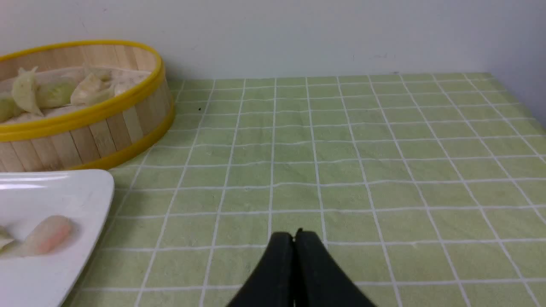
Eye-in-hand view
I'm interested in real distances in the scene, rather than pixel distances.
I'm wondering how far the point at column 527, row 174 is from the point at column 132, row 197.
39.3 cm
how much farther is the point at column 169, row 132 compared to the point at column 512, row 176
9.9 cm
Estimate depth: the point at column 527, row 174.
38.8 cm
